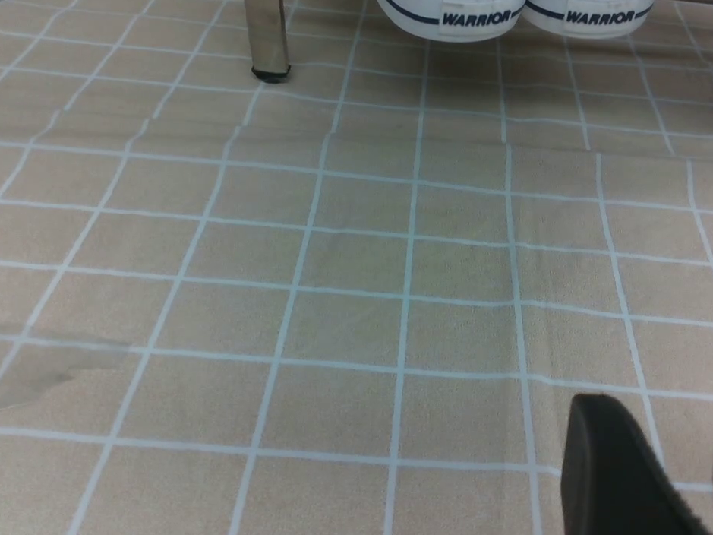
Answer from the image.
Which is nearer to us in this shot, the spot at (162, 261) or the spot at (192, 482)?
the spot at (192, 482)
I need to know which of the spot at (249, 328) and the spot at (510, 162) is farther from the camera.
the spot at (510, 162)
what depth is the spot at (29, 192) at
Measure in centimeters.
around 38.0 cm
